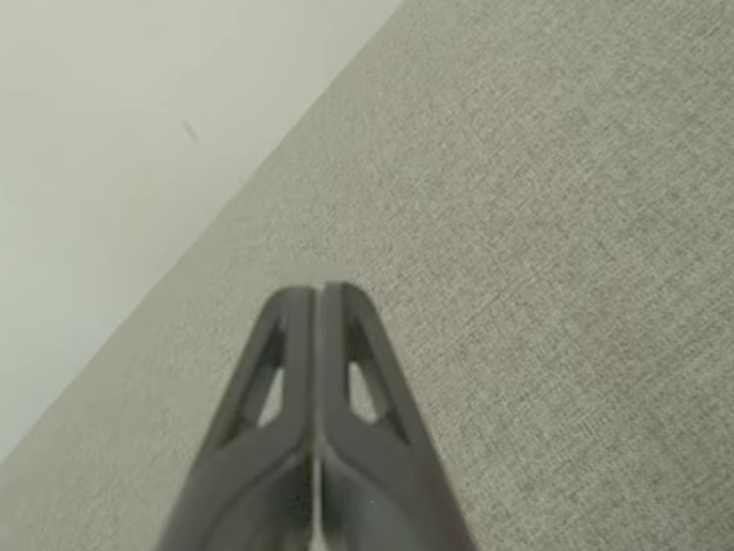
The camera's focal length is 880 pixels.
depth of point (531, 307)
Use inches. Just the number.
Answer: 10.0
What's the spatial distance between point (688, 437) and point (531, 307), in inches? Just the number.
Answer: 2.7
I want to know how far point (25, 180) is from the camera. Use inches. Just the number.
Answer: 25.4
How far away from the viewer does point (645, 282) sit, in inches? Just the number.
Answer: 8.9
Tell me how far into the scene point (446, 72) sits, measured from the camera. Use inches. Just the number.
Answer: 15.6
